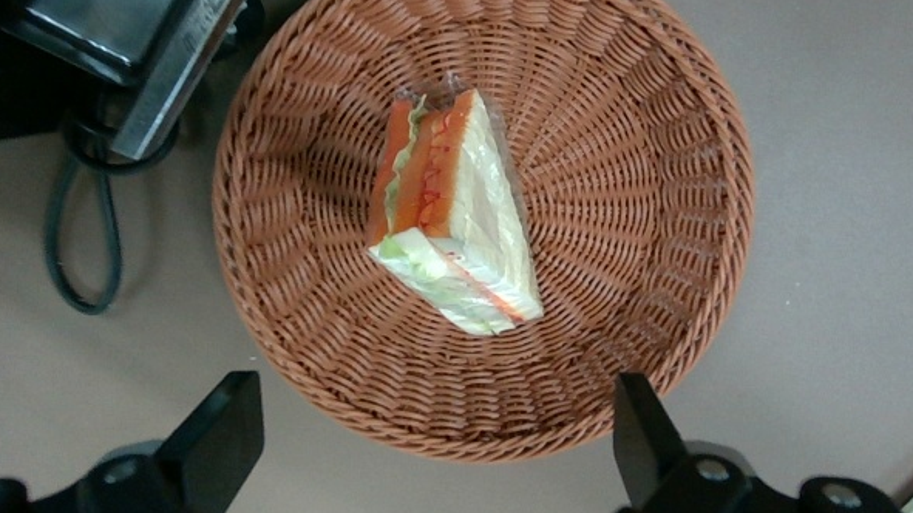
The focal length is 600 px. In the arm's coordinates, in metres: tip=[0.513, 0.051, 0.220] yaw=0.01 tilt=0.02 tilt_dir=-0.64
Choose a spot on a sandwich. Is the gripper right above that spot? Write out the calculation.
Sandwich: at (453, 214)
Spot straight below the gripper: (454, 269)
Gap right in the picture ≈ 0.000 m
Gap up in the picture ≈ 0.028 m
Picture right, in the arm's axes = (cos(yaw), sin(yaw)) = (cos(0.01), sin(0.01)) = (1.000, 0.010)
Picture up, in the arm's axes = (-sin(yaw), cos(yaw)) = (-0.010, 1.000)
Move = gap right * picture right + gap up * picture up = 0.000 * (1.000, 0.010) + 0.028 * (-0.010, 1.000) = (0.000, 0.028) m
Target = tip + move = (0.513, 0.051) + (0.000, 0.028) = (0.513, 0.079) m
Distance to move = sqrt(0.000^2 + 0.028^2) = 0.028 m
Lined up (within 0.02 m)? 0.028 >= 0.02, so no
